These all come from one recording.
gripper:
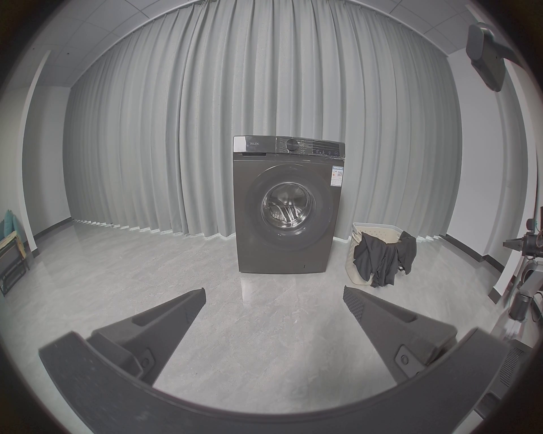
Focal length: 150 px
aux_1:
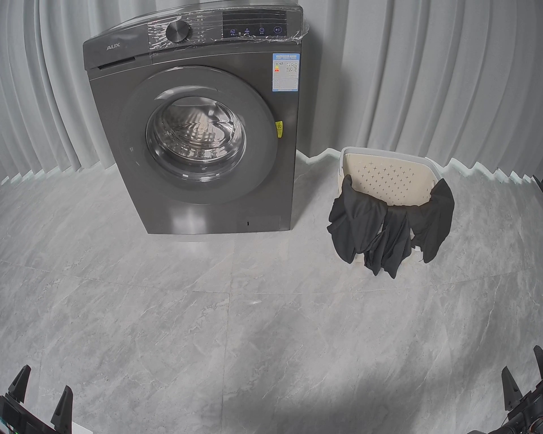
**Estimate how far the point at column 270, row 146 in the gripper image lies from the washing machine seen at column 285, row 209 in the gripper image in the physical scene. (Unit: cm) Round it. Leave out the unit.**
37

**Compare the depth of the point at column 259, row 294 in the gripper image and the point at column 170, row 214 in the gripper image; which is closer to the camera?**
point at column 259, row 294 in the gripper image

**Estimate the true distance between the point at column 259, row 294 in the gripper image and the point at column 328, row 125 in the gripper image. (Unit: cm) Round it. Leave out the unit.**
140

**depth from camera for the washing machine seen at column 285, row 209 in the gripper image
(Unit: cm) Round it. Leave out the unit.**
88

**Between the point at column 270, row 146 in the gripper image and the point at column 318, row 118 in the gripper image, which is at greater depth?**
point at column 318, row 118 in the gripper image

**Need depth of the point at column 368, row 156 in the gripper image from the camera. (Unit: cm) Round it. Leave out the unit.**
117

